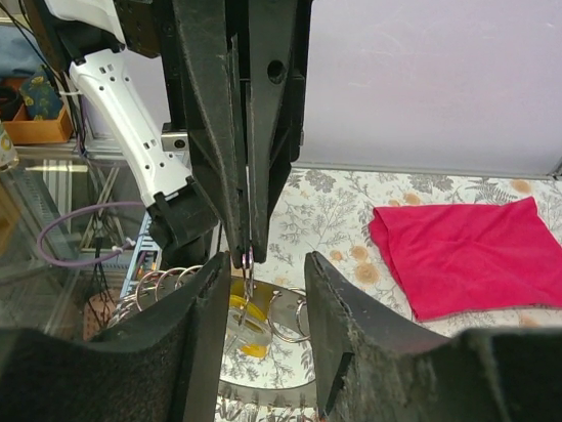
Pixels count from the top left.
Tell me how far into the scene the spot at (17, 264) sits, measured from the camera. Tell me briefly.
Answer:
Looking through the camera, the spot at (17, 264) is about 0.592 m away.
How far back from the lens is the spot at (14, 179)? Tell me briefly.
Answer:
The distance from the camera to the spot at (14, 179) is 0.717 m.
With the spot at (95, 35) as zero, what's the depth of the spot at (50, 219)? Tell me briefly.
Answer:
The extra depth of the spot at (50, 219) over the spot at (95, 35) is 0.192 m.
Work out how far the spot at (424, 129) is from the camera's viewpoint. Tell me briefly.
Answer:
The z-distance from the camera to the spot at (424, 129) is 0.815 m.
